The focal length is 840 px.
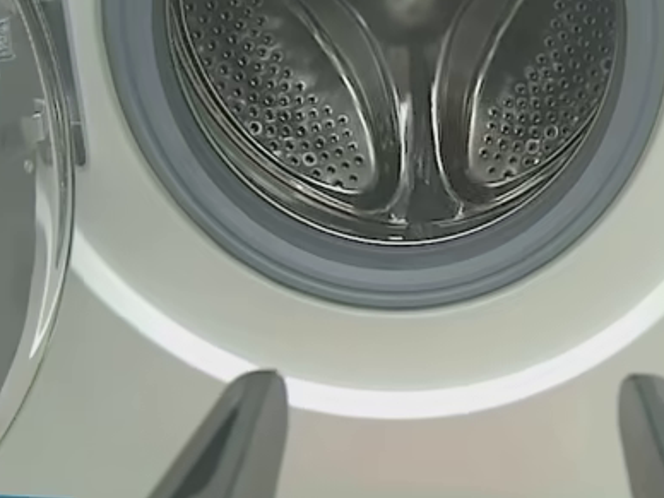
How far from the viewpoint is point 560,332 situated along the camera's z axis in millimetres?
502

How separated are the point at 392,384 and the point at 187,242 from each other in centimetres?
15.1

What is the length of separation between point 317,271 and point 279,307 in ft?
0.11

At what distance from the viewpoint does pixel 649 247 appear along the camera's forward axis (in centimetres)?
47.7

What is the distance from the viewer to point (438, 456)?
53.4 centimetres

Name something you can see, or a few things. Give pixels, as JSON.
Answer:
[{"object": "steel drum", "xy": [399, 38]}]

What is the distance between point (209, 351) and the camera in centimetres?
52.2

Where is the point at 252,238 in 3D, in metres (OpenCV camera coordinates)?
(-0.044, -0.005, 0.502)

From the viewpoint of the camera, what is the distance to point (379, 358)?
0.52m

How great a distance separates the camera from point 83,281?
505mm

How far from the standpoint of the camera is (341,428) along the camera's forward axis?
1.749ft

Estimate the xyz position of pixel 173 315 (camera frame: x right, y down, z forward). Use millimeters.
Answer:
(-93, 42, 518)

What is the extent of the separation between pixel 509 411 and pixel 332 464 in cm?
12.2

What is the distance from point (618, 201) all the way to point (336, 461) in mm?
246

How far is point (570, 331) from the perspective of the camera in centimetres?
50.1
